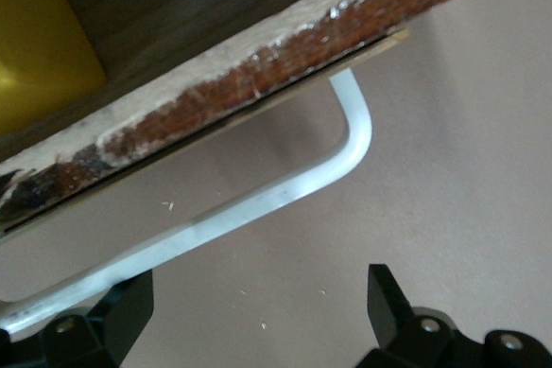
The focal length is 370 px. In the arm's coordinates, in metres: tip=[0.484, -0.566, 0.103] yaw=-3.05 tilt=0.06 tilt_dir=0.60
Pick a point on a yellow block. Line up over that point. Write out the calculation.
Yellow block: pixel (38, 61)
Where the gripper would land: (278, 209)
Offset right in the picture ≈ -0.085 m
Offset up in the picture ≈ 0.098 m
Picture right, in the arm's axes = (cos(yaw), sin(yaw)) = (cos(-3.05), sin(-3.05)) = (-0.996, -0.091)
Picture up, in the arm's axes = (-sin(yaw), cos(yaw)) = (0.091, -0.996)
Move = offset right · picture right + offset up · picture up = -0.085 · (-0.996, -0.091) + 0.098 · (0.091, -0.996) = (0.094, -0.090) m
New position = tip + move = (0.484, -0.566) + (0.094, -0.090) = (0.578, -0.656) m
Distance to move = √(0.094² + (-0.090)²) = 0.130 m
Lined up before moving (within 0.02 m)? 0.130 ≥ 0.02, so no
